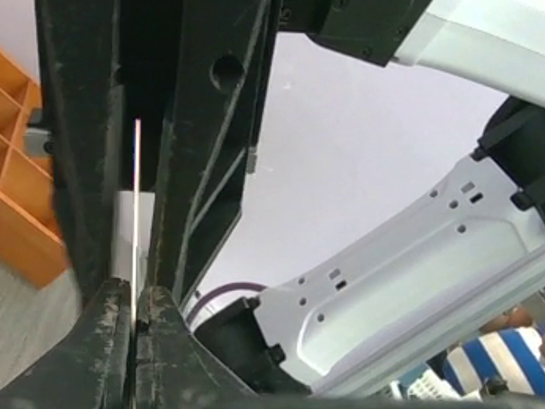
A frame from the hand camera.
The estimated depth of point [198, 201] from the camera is 18 cm.
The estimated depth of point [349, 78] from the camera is 77 cm.
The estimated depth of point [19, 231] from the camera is 53 cm.
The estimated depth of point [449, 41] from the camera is 34 cm.
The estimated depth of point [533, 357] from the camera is 168 cm.
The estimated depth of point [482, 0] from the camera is 33 cm.
